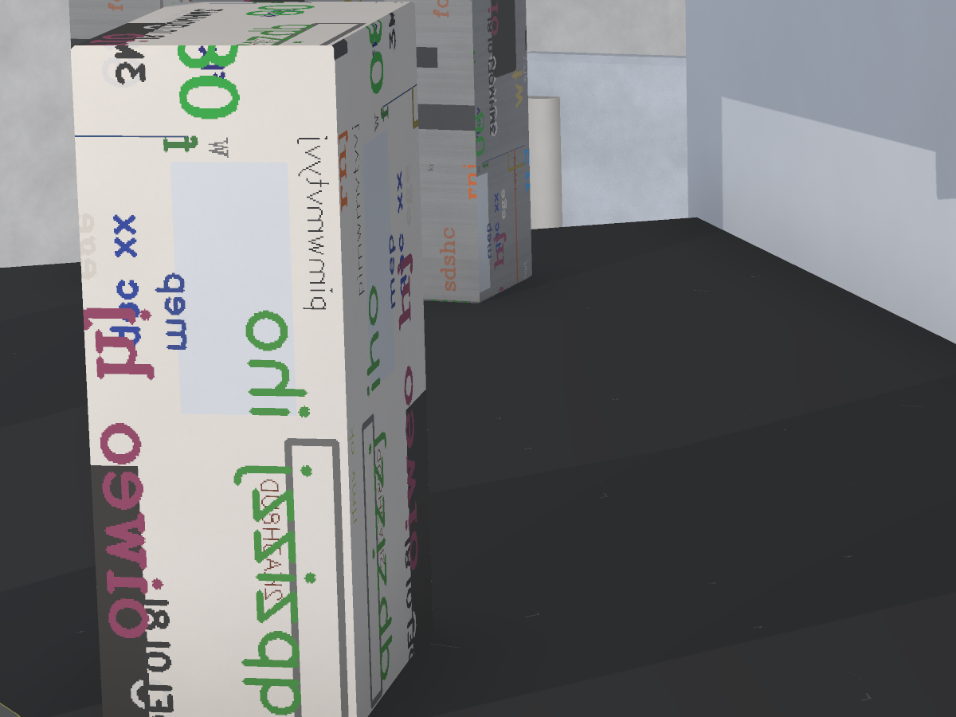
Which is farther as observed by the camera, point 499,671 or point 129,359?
point 499,671

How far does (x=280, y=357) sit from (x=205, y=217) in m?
0.04

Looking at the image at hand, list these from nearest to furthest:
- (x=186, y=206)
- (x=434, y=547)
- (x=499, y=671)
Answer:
(x=186, y=206) < (x=499, y=671) < (x=434, y=547)

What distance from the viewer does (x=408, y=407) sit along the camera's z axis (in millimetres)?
951

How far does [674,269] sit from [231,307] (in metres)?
0.62

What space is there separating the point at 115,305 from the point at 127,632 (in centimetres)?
8.1

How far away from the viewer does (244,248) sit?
2.884 ft

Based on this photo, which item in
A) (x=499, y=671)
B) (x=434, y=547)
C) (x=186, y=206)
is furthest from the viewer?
(x=434, y=547)

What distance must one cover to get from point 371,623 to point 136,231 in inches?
4.49

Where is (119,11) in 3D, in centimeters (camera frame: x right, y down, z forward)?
(-14.1, -13.6, 145.8)

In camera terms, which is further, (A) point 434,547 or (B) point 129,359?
(A) point 434,547

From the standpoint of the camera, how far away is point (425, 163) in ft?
4.67

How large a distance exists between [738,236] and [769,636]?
0.60m

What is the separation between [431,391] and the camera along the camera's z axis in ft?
4.18

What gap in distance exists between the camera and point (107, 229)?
0.89 meters

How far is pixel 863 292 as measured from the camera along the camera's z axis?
4.648ft

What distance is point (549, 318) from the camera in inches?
54.95

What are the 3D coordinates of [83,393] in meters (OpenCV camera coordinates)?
(-0.137, 0.012, 1.286)

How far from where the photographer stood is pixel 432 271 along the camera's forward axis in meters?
1.43

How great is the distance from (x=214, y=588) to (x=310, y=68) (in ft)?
0.43

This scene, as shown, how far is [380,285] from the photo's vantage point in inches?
36.10

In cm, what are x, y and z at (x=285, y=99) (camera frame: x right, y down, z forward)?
(-4.5, -6.1, 87.0)
